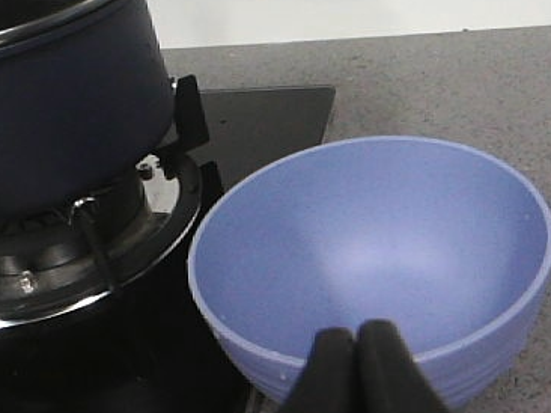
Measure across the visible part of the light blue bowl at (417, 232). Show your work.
Physical size: about 14.1 cm
Edge pixels: (188, 262), (546, 277)
Size in pixels = sqrt((546 - 188)^2 + (277 - 262)^2) = 358 px
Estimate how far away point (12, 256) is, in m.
0.395
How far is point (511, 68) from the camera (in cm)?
57.2
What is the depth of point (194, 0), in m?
0.649
